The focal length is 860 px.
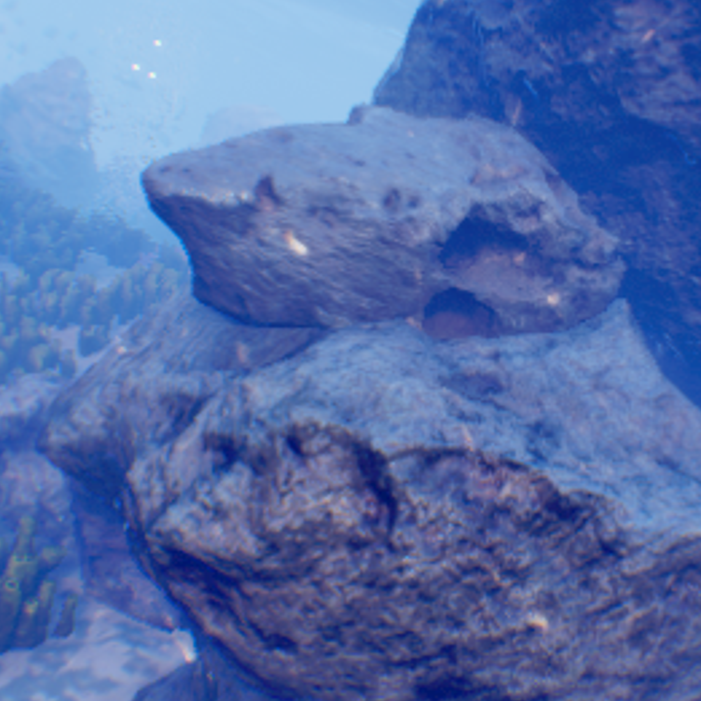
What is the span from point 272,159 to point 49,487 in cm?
392

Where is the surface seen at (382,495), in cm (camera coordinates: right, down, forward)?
(24, 85, 540)

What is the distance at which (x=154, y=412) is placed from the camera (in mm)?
6653

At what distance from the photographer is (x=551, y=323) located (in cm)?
777

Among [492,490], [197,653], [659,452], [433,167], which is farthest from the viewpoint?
[433,167]

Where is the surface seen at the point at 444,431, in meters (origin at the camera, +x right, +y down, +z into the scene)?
(0.64, 0.49, 5.60)

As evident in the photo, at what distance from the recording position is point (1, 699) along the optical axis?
724cm

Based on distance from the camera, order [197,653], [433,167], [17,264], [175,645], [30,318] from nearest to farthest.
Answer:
[197,653]
[433,167]
[175,645]
[30,318]
[17,264]

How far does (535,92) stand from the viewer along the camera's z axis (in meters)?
8.07

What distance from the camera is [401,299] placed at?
747 centimetres

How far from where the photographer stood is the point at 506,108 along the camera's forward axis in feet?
27.6

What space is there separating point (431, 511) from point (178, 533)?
1531mm

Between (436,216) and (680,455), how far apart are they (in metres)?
2.81

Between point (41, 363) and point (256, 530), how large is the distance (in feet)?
20.7

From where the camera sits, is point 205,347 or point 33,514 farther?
point 33,514

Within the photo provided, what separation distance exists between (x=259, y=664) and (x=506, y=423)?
2178 millimetres

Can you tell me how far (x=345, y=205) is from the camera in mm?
7286

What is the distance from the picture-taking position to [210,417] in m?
6.08

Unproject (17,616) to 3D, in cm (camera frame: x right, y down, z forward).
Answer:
(-250, 201, 767)

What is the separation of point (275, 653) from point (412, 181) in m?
3.82

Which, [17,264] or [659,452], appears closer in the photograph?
[659,452]

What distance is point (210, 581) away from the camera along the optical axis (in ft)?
19.1

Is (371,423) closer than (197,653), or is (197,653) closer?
(371,423)
